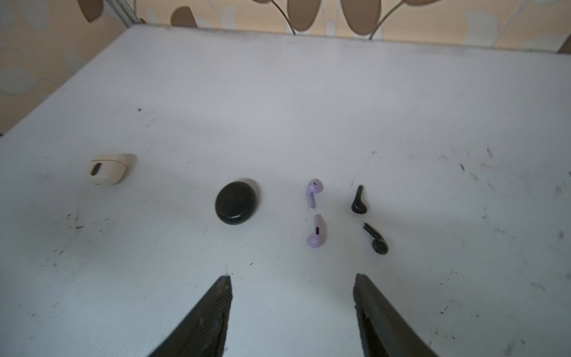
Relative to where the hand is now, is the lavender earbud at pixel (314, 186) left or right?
right
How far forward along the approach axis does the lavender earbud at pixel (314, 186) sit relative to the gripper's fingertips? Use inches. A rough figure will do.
6
